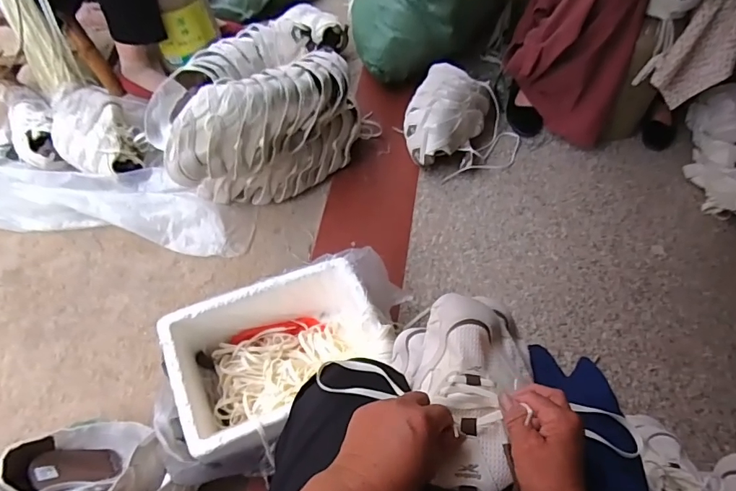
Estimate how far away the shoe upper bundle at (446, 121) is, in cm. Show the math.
Opposite edges: (470, 76), (416, 163)
True size ≈ 26.8 cm
Apparent size = √((470 − 416)² + (163 − 76)²) = 102 px
Focal length ≈ 460 px
Distance from the camera = focal length × true size / apparent size = 460 × 26.8 / 102 = 120.9 cm
